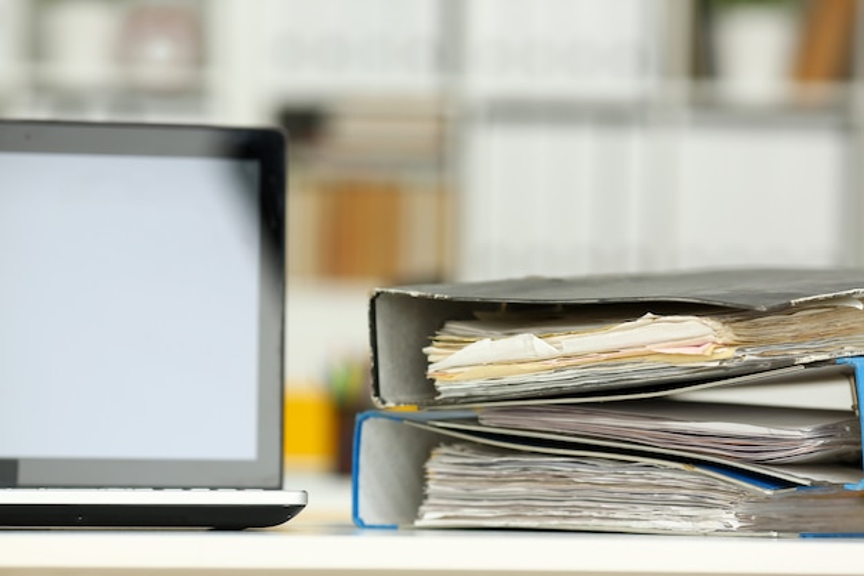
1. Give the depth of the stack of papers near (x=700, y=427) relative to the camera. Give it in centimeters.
99.8 centimeters
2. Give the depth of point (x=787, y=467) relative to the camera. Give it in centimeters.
100.2 centimeters
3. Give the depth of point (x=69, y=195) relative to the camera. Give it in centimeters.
101.6 centimeters
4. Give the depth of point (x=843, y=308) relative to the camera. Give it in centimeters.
99.8 centimeters
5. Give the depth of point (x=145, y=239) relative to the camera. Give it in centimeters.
101.8 centimeters
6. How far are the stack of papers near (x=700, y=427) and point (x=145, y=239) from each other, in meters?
0.306 meters
